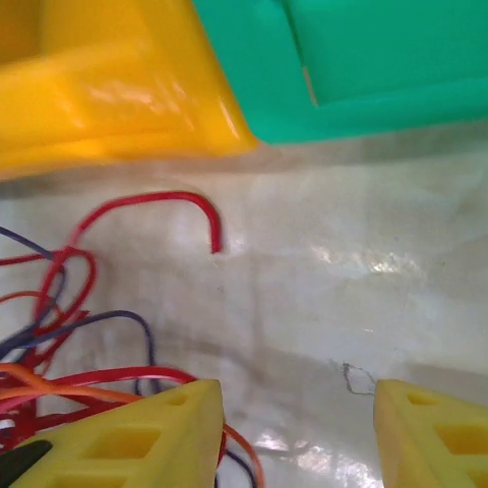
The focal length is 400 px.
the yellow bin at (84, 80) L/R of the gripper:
Left.
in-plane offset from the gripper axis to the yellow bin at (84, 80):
5 centimeters left, then 7 centimeters up.
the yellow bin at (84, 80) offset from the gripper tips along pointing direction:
3 centimeters.
